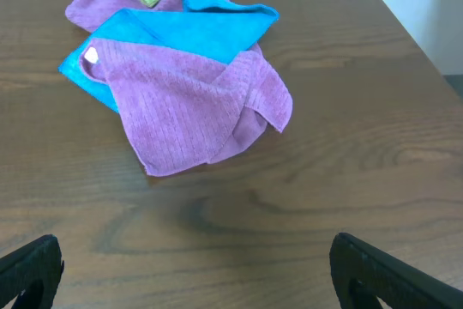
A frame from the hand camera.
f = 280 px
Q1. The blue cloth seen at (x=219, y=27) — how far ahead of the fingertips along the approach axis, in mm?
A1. That'd be 354 mm.

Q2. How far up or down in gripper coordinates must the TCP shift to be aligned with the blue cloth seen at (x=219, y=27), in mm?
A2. In the tool frame, the vertical correction needed to align with the blue cloth seen at (x=219, y=27) is 71 mm up.

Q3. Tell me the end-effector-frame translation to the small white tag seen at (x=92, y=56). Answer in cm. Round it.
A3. The gripper should go 13 cm to the left, 4 cm up and 31 cm forward.

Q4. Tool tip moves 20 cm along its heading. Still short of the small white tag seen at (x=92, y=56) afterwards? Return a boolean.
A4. True

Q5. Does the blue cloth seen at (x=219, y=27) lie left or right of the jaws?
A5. Should be right.

